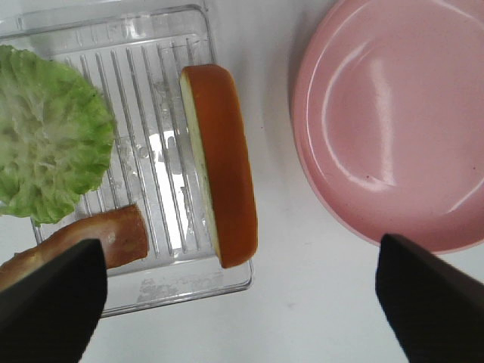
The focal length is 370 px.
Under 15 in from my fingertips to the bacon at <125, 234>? Yes
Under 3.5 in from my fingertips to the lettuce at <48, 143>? No
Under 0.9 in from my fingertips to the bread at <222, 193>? No
